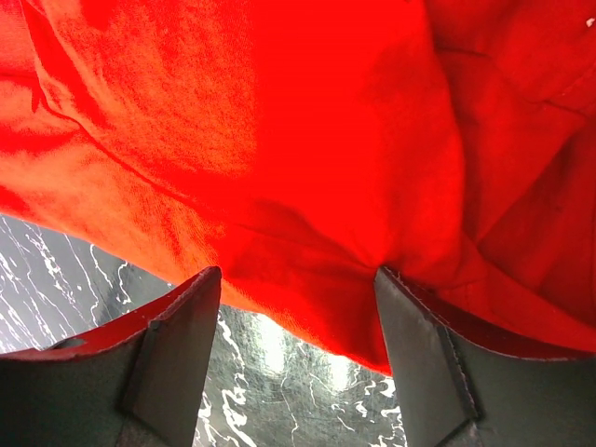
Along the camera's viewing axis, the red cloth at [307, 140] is 5.0 inches out.
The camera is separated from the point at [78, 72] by 6.0 inches.
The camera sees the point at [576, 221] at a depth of 4.4 inches.
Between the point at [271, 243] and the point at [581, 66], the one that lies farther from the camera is the point at [271, 243].
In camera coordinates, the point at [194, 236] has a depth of 6.5 inches.
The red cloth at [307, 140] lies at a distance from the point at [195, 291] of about 2.5 inches.
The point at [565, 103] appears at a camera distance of 4.0 inches.
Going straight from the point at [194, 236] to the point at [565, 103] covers 5.7 inches.
